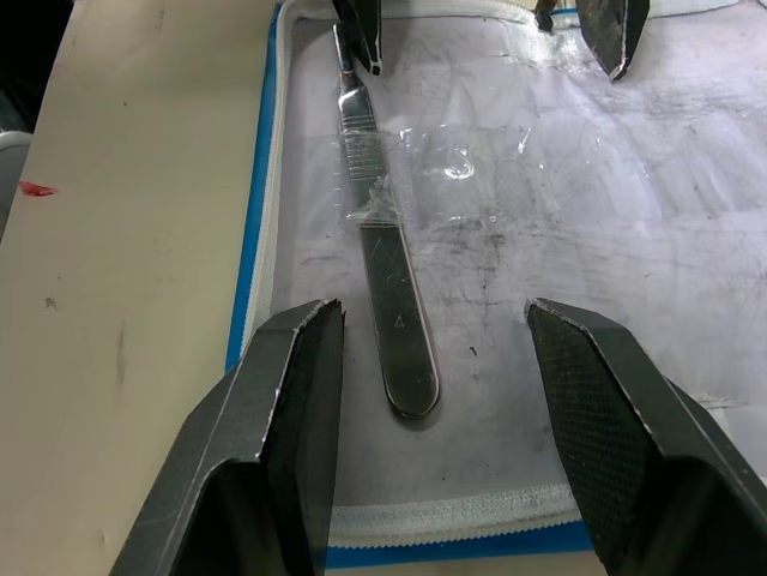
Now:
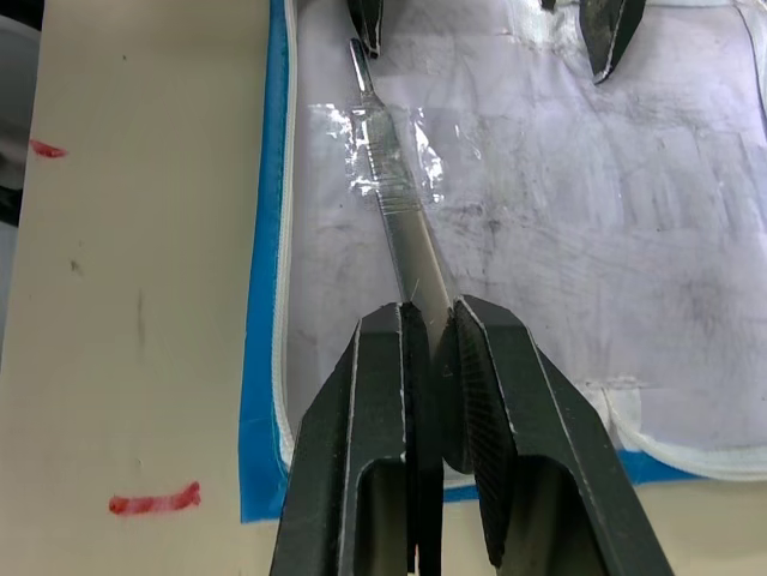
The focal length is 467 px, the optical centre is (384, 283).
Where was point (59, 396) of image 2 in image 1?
[9, 454]
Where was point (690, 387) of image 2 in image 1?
out of view
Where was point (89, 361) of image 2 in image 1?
[51, 409]
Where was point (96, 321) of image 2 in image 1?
[65, 361]
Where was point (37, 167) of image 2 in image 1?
[22, 208]
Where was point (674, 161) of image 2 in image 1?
[710, 148]
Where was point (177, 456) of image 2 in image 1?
hidden
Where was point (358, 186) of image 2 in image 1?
moved
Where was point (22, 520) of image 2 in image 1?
out of view
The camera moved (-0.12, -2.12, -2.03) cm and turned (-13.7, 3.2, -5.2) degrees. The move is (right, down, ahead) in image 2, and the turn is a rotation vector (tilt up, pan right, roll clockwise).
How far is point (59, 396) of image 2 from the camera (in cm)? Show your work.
Match in image 1: (9, 454)
Lens distortion: too large to triangulate
Estimated depth: about 10.5 cm
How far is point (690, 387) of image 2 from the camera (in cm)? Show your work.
Match in image 1: out of view, so can't triangulate
Estimated depth: about 12.2 cm
